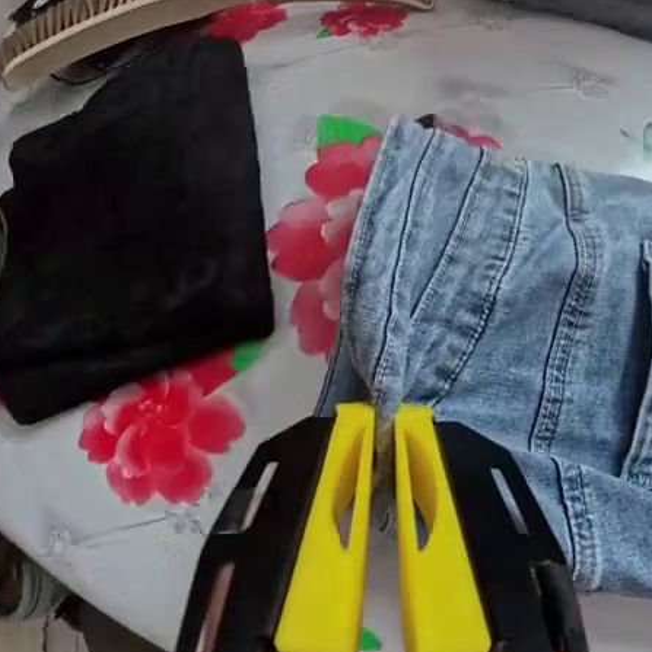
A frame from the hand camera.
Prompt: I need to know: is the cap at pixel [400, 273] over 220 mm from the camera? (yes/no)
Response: Not in the image.

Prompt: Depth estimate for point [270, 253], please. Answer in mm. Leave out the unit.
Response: 275

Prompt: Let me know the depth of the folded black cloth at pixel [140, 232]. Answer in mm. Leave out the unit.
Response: 266

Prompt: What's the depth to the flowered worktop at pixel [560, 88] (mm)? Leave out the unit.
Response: 286

